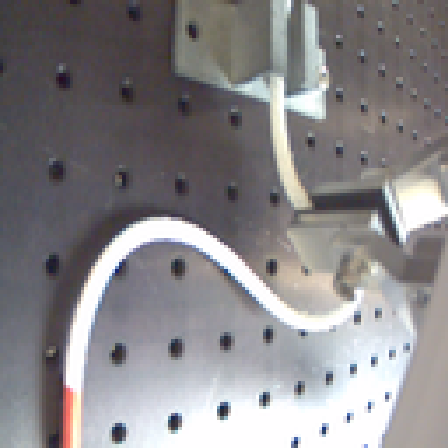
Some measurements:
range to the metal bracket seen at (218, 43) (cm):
15.0
